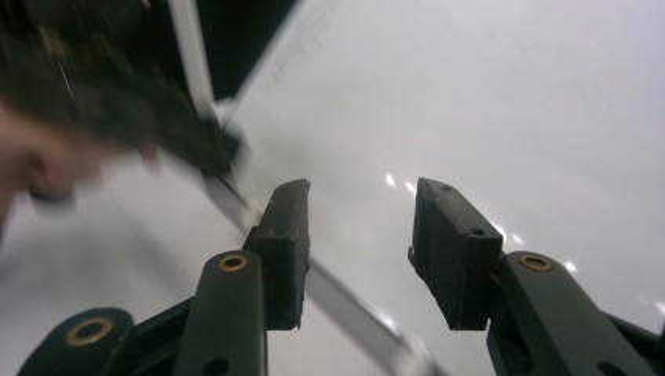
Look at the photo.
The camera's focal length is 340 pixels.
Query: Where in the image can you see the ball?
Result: Can't see any ball.
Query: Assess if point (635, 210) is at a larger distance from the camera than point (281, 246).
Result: Yes.
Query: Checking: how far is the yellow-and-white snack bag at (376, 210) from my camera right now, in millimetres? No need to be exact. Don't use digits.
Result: Yellow-and-white snack bag not visible.
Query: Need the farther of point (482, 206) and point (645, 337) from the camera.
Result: Point (482, 206).
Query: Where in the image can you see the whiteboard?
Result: (508, 94)
